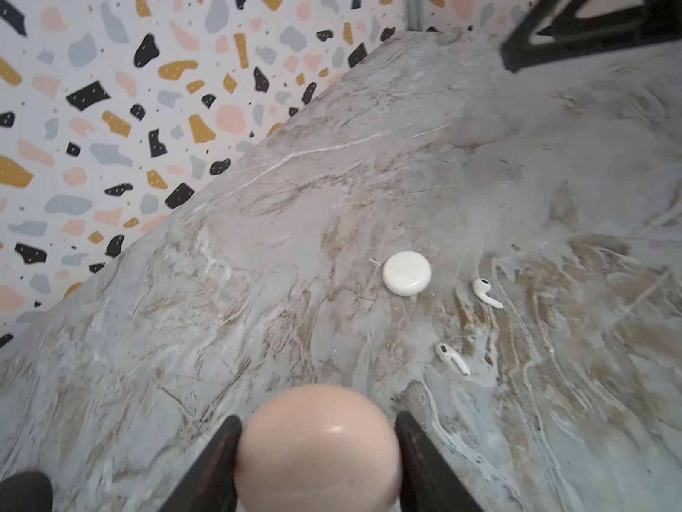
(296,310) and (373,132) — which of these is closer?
(296,310)

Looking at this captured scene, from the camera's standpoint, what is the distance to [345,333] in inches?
12.06

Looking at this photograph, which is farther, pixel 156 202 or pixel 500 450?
pixel 156 202

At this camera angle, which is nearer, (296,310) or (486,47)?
(296,310)

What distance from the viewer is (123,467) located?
279 millimetres

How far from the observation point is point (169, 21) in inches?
17.58

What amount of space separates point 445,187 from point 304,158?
0.25 m

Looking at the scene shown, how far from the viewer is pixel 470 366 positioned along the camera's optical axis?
0.26 metres

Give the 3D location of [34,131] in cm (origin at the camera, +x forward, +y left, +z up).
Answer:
(39.0, 44.8, 17.0)

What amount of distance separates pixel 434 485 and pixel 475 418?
0.672ft

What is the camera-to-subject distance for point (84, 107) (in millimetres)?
417

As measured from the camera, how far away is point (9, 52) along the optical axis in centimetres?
34.7

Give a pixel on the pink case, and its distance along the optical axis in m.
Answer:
[319, 452], 0.071 m

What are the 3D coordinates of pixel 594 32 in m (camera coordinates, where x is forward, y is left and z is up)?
(0.163, -0.127, 0.106)

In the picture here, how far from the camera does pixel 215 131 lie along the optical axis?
22.03 inches

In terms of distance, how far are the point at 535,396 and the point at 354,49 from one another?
718mm

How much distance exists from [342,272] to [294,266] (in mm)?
68

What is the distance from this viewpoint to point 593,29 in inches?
6.45
